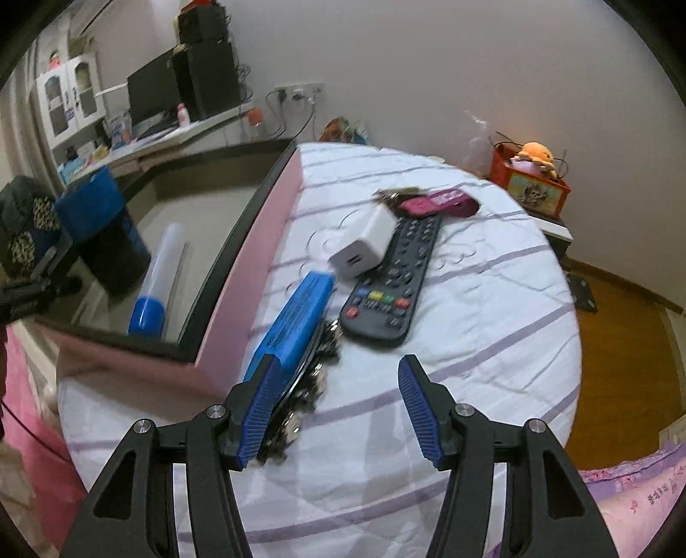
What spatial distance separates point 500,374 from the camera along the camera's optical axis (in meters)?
0.132

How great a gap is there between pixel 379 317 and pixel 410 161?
285 millimetres

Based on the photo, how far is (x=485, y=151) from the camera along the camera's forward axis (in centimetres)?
86.2

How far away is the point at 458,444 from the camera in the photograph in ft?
0.208

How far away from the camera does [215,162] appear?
0.290 meters

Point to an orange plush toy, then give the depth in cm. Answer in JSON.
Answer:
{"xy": [536, 152], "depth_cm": 69.0}

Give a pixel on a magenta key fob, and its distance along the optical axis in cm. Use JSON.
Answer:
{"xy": [437, 201], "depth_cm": 22.8}

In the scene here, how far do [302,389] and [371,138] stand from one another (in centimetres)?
116.6

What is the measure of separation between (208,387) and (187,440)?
0.065m

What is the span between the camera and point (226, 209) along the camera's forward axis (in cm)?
26.8

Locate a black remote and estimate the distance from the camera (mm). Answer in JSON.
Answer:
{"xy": [394, 278], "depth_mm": 176}

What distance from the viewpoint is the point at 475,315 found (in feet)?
0.531

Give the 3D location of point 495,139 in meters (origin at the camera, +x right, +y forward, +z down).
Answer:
(0.666, 0.823, -0.657)

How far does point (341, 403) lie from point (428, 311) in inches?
3.25

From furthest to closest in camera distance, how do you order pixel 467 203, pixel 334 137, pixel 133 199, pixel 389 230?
pixel 334 137 > pixel 133 199 > pixel 467 203 > pixel 389 230

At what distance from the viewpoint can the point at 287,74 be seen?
85.6cm

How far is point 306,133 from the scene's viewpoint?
1.071m

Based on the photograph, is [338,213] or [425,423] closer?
[425,423]

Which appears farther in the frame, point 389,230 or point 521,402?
point 389,230

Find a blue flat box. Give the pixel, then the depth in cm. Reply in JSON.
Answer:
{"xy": [296, 313], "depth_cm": 15.7}

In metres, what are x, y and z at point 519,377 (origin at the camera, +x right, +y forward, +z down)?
(0.111, 0.128, 0.050)

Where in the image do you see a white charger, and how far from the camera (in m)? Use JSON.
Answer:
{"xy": [364, 245], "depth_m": 0.169}

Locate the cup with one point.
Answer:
[102, 231]
